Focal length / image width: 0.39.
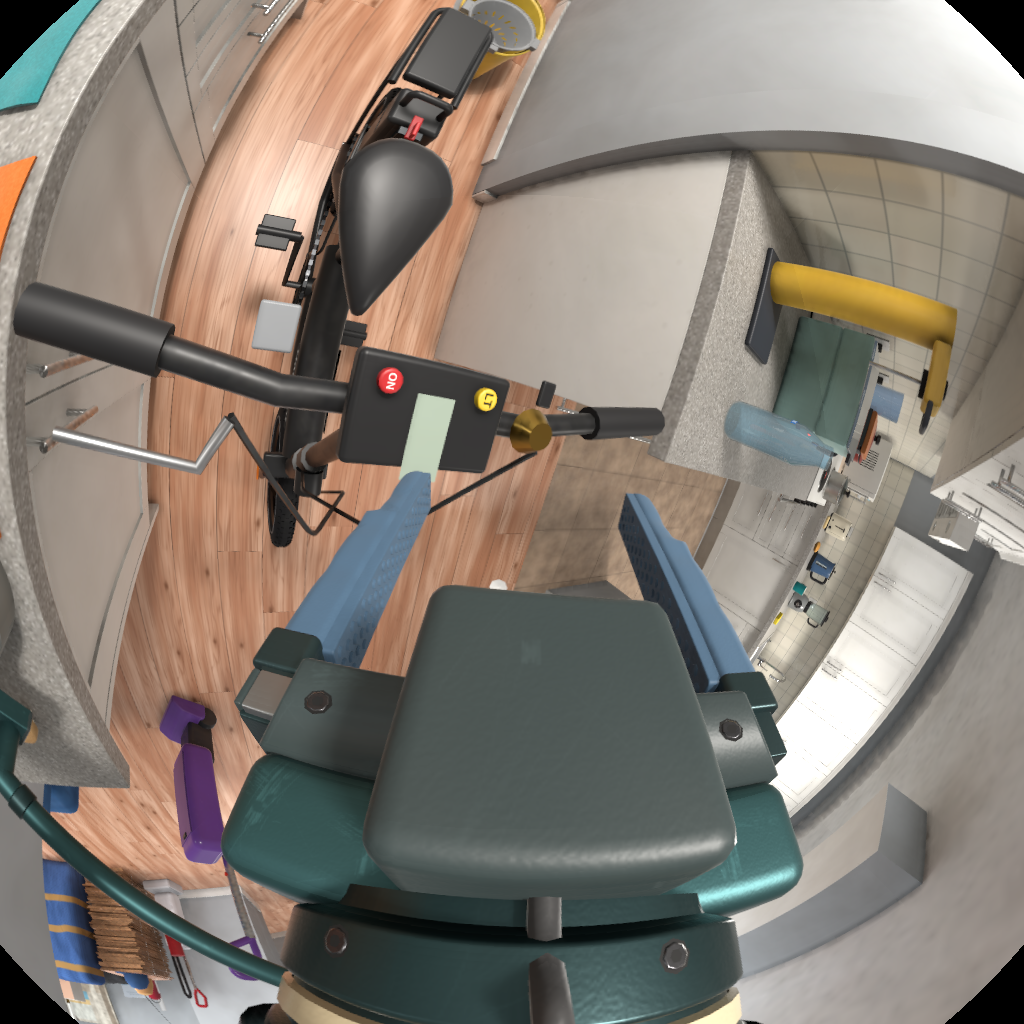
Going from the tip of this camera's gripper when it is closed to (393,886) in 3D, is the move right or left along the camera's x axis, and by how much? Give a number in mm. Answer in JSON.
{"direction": "left", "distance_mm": 20}

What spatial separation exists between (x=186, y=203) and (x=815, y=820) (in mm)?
5075

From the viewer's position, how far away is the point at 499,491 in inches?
65.39

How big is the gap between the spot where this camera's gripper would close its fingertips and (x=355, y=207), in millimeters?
447

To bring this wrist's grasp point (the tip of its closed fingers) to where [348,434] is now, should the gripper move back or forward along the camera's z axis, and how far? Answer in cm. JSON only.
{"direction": "forward", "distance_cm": 6.4}

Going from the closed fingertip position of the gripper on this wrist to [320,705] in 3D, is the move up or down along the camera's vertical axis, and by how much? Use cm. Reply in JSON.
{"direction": "down", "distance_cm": 3.5}

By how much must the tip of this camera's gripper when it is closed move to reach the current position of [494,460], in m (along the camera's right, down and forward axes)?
(-0.075, -0.197, 1.408)

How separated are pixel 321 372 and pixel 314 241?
385mm

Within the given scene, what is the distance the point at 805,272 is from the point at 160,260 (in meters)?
1.285

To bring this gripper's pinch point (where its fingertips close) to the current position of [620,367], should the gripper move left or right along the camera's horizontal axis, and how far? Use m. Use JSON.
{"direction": "right", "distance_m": 0.189}

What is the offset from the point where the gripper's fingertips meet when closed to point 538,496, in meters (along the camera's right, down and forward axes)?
(0.112, -0.064, 1.637)

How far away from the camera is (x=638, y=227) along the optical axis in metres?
0.627

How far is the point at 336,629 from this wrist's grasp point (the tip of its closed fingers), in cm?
10.3

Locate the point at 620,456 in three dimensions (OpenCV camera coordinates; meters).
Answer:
(0.561, -0.287, 2.026)

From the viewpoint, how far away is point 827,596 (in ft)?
8.710

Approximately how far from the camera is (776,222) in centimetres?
53.8

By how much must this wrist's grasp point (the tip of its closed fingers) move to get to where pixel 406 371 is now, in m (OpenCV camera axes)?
(-0.072, -0.083, 0.067)

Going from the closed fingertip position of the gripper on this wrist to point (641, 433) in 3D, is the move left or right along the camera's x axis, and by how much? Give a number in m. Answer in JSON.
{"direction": "right", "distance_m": 0.136}

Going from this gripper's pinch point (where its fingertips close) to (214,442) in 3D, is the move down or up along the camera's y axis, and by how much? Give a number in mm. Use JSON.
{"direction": "up", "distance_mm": 38}

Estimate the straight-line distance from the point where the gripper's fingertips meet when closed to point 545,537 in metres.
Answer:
1.800
